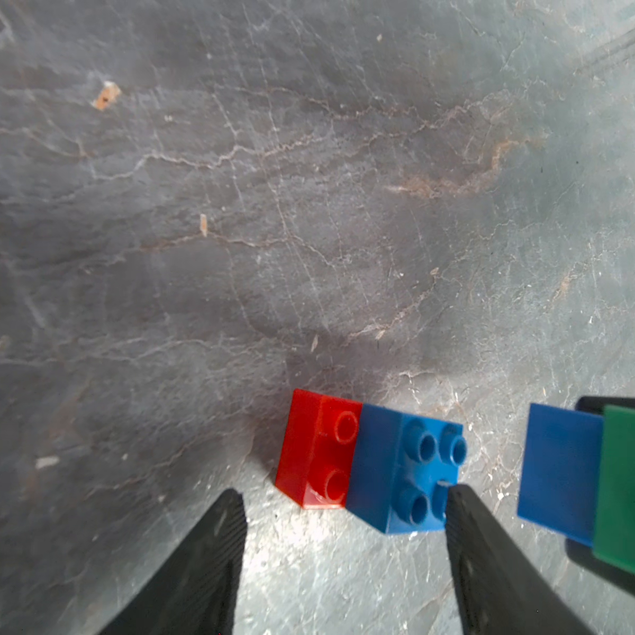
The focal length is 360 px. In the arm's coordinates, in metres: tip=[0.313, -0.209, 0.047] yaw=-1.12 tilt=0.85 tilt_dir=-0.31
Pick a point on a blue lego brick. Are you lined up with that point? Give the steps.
Blue lego brick: at (405, 476)
Going straight down, the gripper lands at: (309, 491)
Error right in the picture ~ 0.020 m
Error up in the picture ~ 0.005 m
Picture right, in the arm's axes = (cos(yaw), sin(yaw)) = (cos(-1.12), sin(-1.12)) = (0.436, -0.900)
Picture up, in the arm's axes = (-sin(yaw), cos(yaw)) = (0.900, 0.436)
Move = error right * picture right + error up * picture up = 0.020 * (0.436, -0.900) + 0.005 * (0.900, 0.436) = (0.013, -0.016) m
New position = tip + move = (0.313, -0.209) + (0.013, -0.016) = (0.326, -0.225) m
Distance to move = sqrt(0.013**2 + (-0.016)**2) = 0.021 m
Lined up (within 0.02 m)? 0.021 >= 0.02, so no
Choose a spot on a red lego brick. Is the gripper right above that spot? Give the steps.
Red lego brick: at (318, 448)
Going straight down, the gripper lands at: (309, 491)
Error right in the picture ~ 0.003 m
Error up in the picture ~ 0.011 m
Picture right, in the arm's axes = (cos(yaw), sin(yaw)) = (cos(-1.12), sin(-1.12)) = (0.436, -0.900)
Picture up, in the arm's axes = (-sin(yaw), cos(yaw)) = (0.900, 0.436)
Move = error right * picture right + error up * picture up = 0.003 * (0.436, -0.900) + 0.011 * (0.900, 0.436) = (0.011, 0.002) m
New position = tip + move = (0.313, -0.209) + (0.011, 0.002) = (0.324, -0.207) m
Distance to move = sqrt(0.011**2 + 0.002**2) = 0.011 m
Lined up (within 0.02 m)? 0.011 < 0.02, so yes
